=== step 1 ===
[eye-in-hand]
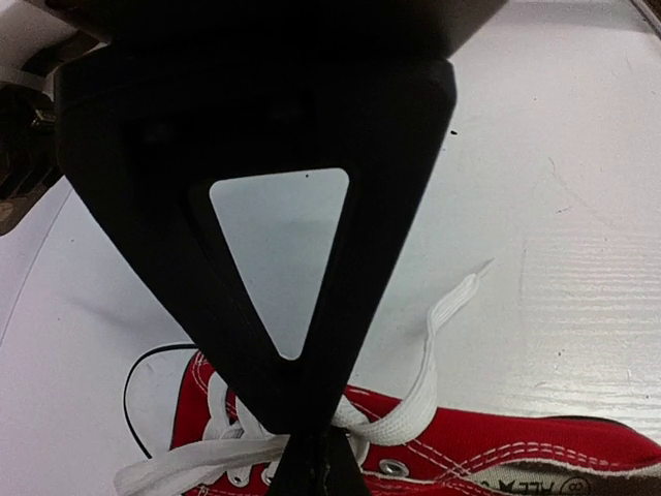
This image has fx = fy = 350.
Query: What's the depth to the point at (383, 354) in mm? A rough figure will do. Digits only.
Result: 163
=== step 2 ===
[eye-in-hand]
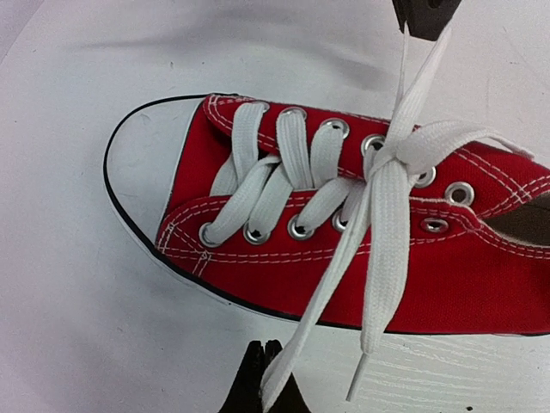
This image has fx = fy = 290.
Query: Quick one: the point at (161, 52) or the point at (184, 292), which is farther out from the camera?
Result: point at (161, 52)
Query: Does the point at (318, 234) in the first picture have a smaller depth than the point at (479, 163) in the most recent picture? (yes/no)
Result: no
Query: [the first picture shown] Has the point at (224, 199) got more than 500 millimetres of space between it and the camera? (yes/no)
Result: no
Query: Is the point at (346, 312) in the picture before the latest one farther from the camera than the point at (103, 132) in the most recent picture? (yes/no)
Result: no
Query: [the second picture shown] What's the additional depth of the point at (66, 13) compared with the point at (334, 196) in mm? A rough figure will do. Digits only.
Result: 149
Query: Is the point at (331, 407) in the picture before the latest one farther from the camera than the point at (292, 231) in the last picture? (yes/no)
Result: no
